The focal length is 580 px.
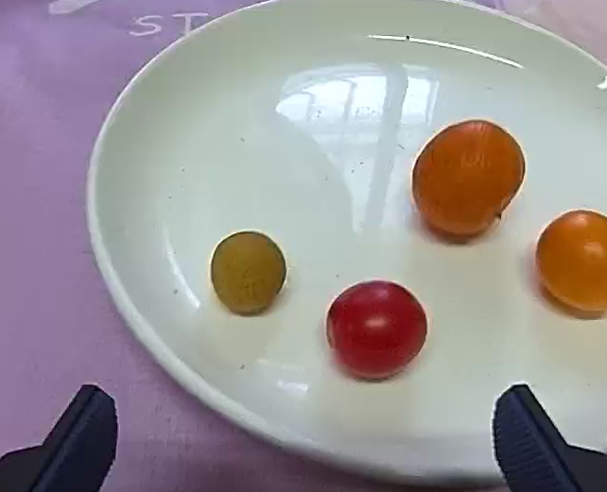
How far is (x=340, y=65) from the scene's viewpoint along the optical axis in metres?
0.286

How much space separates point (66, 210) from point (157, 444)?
0.109 meters

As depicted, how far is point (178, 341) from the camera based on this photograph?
170 millimetres

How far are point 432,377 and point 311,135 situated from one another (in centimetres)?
12.4

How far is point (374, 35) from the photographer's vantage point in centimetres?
29.4

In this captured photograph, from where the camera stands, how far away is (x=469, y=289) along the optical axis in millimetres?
212

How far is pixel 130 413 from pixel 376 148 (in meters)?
0.153

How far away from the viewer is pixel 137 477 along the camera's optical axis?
16.8cm

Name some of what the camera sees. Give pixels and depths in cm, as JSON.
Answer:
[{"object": "white plate", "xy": [160, 151], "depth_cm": 23.7}]

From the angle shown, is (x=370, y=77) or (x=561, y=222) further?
(x=370, y=77)

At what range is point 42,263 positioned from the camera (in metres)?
0.214

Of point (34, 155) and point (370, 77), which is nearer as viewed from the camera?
point (34, 155)

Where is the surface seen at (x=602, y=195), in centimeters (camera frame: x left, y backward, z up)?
(-13.9, -24.4, 2.3)

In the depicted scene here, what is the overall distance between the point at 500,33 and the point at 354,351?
0.207m

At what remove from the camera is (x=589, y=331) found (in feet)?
0.655

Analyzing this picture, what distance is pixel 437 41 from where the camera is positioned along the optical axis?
0.295 meters

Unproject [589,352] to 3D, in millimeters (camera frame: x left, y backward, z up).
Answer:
(-106, -194, -39)

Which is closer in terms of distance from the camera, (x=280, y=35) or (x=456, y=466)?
(x=456, y=466)
